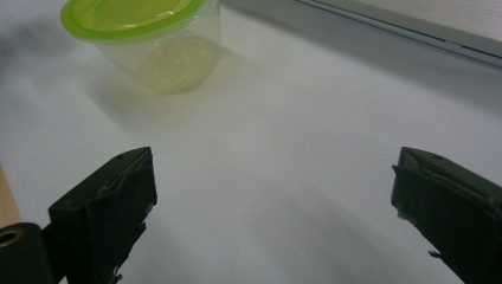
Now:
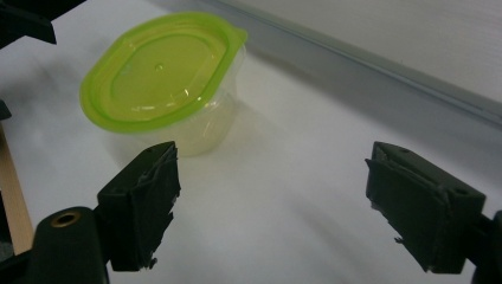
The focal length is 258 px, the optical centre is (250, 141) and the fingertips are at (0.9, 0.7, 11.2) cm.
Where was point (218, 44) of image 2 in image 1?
out of view
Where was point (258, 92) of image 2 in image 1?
[242, 39]
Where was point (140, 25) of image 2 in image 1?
out of view
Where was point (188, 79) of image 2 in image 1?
[173, 5]
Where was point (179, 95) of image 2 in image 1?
[162, 14]
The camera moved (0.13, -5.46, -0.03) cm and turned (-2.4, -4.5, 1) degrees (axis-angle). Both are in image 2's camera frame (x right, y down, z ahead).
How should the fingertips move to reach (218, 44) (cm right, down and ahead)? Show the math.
Same point in image 1: out of view, so can't triangulate
Depth by eye ≈ 16.6 cm
Right of the camera = (x - centre x) · depth / focal length = (218 - 250) · 16.6 / 258 = -2.1 cm
Down from the camera = (y - centre y) · depth / focal length = (44 - 141) · 16.6 / 258 = -6.2 cm
Offset = (right, down, depth) - fingertips = (-2.1, -6.2, 16.6) - (0.9, 0.7, 11.2) = (-3.0, -6.9, 5.4) cm
Would closing now pinch that exact spot? no
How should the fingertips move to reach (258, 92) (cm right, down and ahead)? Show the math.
Same point in image 1: (242, 39)
Lens distortion: small
Corrected for the turn = (242, 39) rotated by (2.4, 4.5, -1) degrees = (260, 26)
Parallax in y = 26 - 92 = -66 px
Pixels from centre = 26 - 141 = -115 px
Depth = (focal length · move down - pixels from centre · move ahead) / parallax = (258 · (-5.46) - (-115) · (-0.03)) / (-66) = (-1408.68 - 3.45) / (-66) = -1412.13 / (-66) = 21.4 cm
Right of the camera = (x - centre x) · depth / focal length = (258 - 250) · 21.4 / 258 = 0.7 cm
Down from the camera = (y - centre y) · depth / focal length = (92 - 141) · 21.4 / 258 = -4.1 cm
Offset = (right, down, depth) - fingertips = (0.7, -4.1, 21.4) - (0.9, 0.7, 11.2) = (-0.2, -4.8, 10.2) cm
Would closing now pinch that exact spot? no
